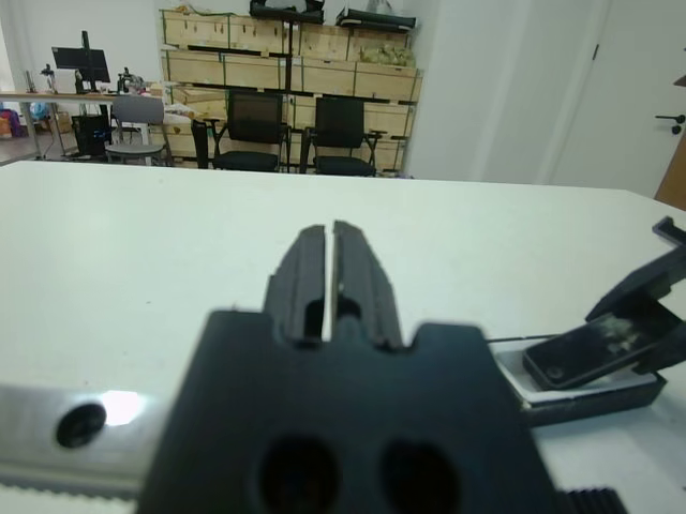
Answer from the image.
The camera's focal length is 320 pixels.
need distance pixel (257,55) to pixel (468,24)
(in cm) 164 centimeters
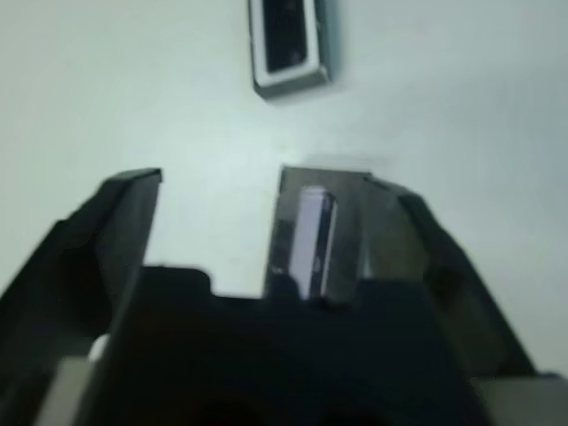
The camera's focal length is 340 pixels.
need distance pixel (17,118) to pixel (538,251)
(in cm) 50 centimeters
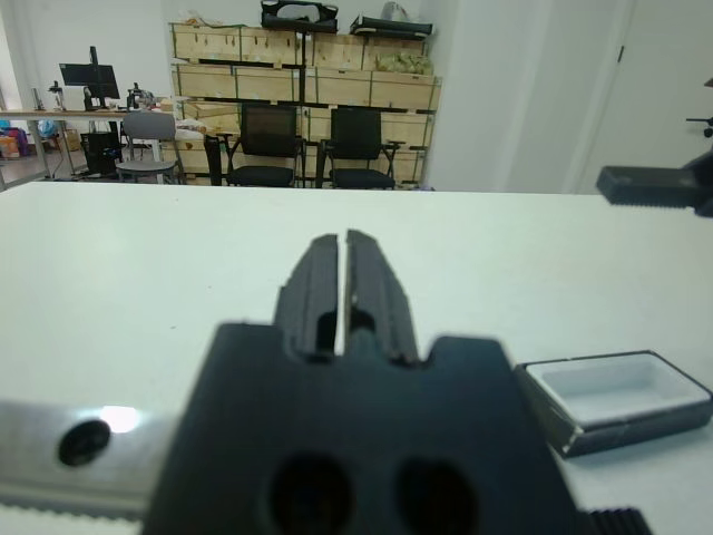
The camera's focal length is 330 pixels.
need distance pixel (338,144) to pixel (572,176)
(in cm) 192 centimeters
